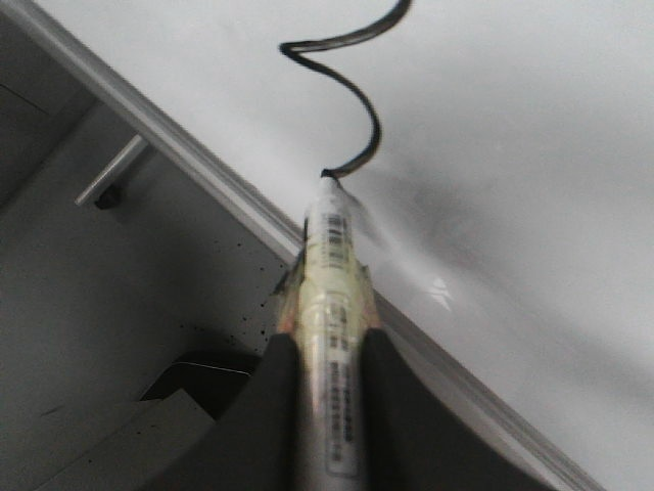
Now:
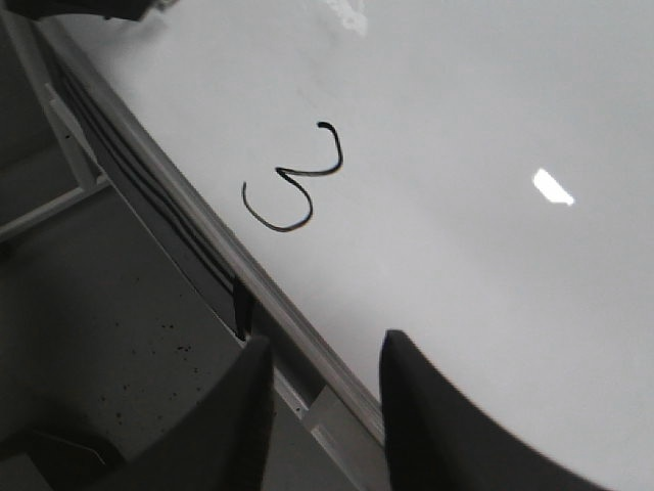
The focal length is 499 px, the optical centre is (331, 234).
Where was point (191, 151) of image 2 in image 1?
[145, 54]
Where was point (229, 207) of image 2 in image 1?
[232, 142]
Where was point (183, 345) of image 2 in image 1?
hidden
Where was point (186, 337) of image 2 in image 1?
hidden
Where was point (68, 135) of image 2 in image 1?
hidden
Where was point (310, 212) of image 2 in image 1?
[371, 127]
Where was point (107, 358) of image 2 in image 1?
[238, 279]
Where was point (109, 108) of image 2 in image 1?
[24, 17]
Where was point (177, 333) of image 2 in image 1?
hidden
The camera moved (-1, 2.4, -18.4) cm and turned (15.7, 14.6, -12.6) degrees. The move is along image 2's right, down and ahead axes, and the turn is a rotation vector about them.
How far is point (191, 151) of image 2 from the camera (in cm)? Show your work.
In image 1: (145, 54)
Lens distortion: small
Corrected for the turn = (145, 54) rotated by (-15.7, -14.6, 12.6) degrees = (37, 133)
Parallax in x = 37 - 191 = -154 px
Pixels from centre = 37 - 331 = -294 px
Depth = (focal length * move right - pixels from centre * move ahead) / parallax = (499 * (-1) - (-294) * (-18.4)) / (-154) = (-499 - 5409.6) / (-154) = -5908.6 / (-154) = 38.4 cm
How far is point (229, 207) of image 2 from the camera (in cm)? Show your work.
In image 1: (232, 142)
Lens distortion: small
Corrected for the turn = (232, 142) rotated by (-15.7, -14.6, 12.6) degrees = (103, 242)
Parallax in x = 103 - 229 = -126 px
Pixels from centre = 103 - 331 = -228 px
Depth = (focal length * move right - pixels from centre * move ahead) / parallax = (499 * (-1) - (-228) * (-18.4)) / (-126) = (-499 - 4195.2) / (-126) = -4694.2 / (-126) = 37.3 cm
